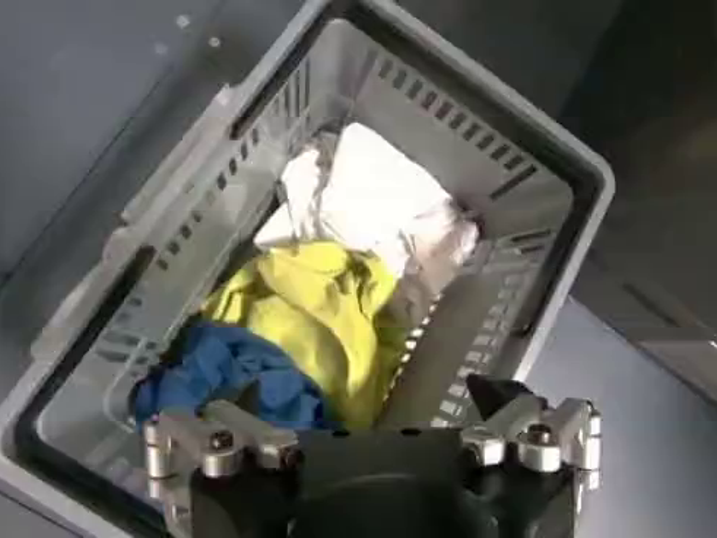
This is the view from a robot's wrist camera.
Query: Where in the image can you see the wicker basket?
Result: No wicker basket visible.
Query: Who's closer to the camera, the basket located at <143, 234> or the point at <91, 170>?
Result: The basket located at <143, 234>.
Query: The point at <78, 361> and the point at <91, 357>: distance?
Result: 1.6cm.
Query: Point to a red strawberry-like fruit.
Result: Red strawberry-like fruit not found.
